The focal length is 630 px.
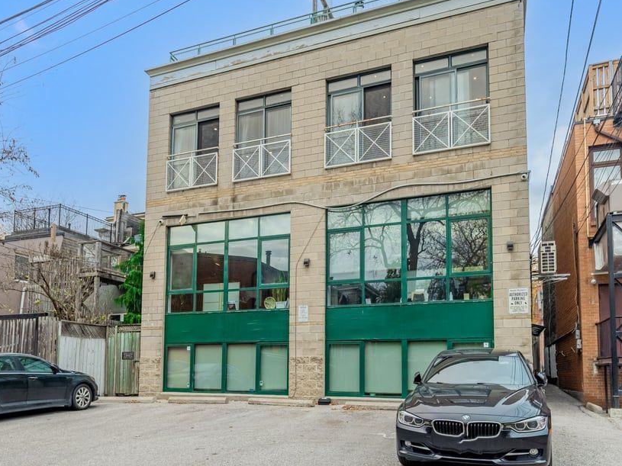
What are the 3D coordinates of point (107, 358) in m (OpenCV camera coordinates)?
(-5.98, 3.68, 18.67)

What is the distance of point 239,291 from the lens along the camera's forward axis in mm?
17248

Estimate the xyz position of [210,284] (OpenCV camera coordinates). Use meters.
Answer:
(-2.83, 1.44, 17.78)

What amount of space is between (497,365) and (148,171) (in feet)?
45.2

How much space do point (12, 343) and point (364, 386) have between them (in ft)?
32.9

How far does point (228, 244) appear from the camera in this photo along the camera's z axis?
58.2ft

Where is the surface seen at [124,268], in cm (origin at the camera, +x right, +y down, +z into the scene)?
(-771, 146, 2633)

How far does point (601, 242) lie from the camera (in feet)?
49.8

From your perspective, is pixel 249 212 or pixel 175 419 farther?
pixel 249 212

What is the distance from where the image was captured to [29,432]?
1101 centimetres

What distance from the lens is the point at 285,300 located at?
16.5 meters

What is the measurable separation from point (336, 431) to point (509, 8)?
1056 centimetres

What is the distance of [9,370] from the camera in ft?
42.0

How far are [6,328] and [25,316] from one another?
3.17ft

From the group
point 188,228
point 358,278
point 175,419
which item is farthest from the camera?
point 188,228

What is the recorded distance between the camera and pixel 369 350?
1532 cm

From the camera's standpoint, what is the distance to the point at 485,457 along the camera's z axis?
6.62 m

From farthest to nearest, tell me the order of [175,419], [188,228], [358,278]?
[188,228] > [358,278] > [175,419]

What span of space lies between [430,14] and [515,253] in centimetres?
645

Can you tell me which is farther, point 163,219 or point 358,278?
point 163,219

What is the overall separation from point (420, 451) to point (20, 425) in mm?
8339

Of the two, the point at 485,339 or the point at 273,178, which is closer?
the point at 485,339

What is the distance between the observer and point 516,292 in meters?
13.7
